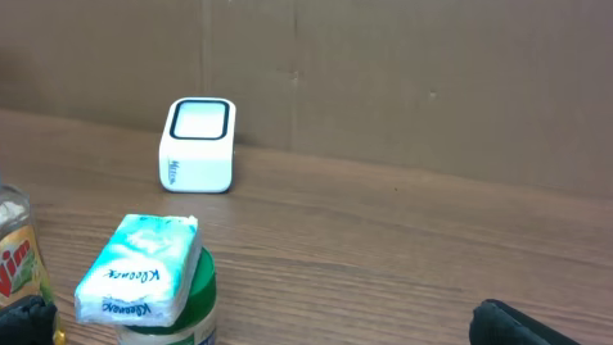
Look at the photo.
Query: The point at [175, 105] or the point at [210, 85], farther from camera?
Result: The point at [210, 85].
Query: Check if the point at [491, 186] is closer to camera than the point at [585, 317]. Return a boolean.
Result: False
Query: Which is further into the scene, the point at [386, 103] or the point at [350, 311]?
Result: The point at [386, 103].
Query: How far does the camera sit from the point at [575, 76]?
Result: 53.6 centimetres.
